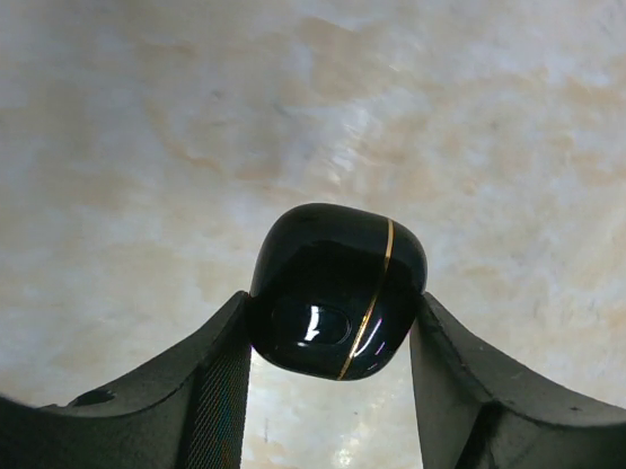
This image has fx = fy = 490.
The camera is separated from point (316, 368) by 130 millimetres.
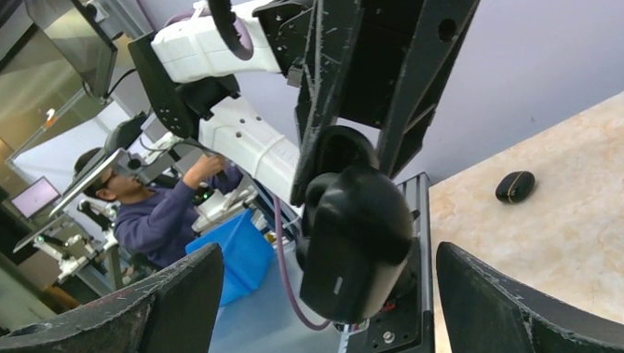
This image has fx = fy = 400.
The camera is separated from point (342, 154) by 136 millimetres.
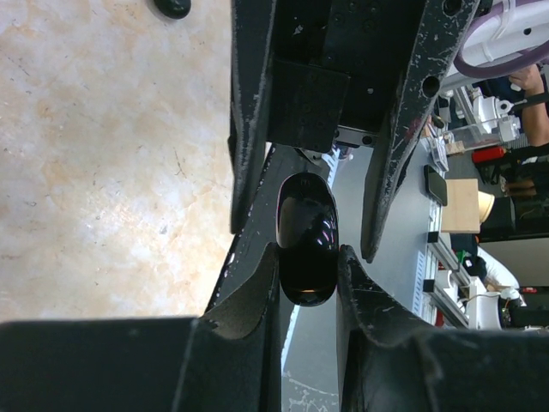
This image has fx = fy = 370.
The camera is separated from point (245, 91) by 159 millimetres.
